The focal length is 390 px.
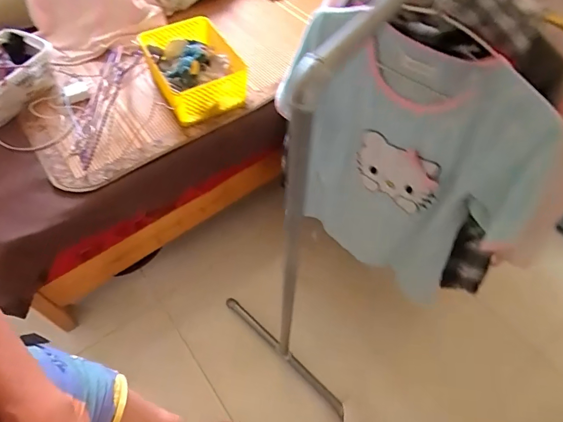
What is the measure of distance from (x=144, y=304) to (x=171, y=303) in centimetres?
8.8

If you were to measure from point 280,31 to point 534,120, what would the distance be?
0.958m

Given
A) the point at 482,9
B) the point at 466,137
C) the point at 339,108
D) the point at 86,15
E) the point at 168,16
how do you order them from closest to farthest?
the point at 482,9 < the point at 466,137 < the point at 339,108 < the point at 86,15 < the point at 168,16

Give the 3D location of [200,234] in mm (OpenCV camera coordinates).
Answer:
(-277, 80, 1328)

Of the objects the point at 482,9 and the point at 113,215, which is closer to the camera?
the point at 482,9

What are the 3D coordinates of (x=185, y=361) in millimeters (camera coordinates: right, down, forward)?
(-289, 450, 1183)

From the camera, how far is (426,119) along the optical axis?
0.657 meters

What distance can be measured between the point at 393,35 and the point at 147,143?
634mm

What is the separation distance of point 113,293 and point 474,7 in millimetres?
1228

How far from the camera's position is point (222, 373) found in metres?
1.155

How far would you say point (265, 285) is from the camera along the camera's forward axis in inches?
49.33

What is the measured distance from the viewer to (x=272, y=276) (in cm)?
124.4

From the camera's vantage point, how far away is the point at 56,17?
1.120m

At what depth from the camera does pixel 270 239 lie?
48.73 inches

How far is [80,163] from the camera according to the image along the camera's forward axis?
0.924 metres

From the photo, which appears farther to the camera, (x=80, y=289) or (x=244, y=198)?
(x=244, y=198)

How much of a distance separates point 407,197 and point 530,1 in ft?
1.258

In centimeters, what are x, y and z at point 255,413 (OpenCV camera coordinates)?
(-7.4, 55.6, 110.1)

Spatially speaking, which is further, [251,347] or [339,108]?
[251,347]

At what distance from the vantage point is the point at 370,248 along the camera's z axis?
104.9cm

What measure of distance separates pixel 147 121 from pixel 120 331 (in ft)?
2.190

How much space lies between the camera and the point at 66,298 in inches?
43.09

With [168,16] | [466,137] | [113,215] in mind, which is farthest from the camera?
[168,16]
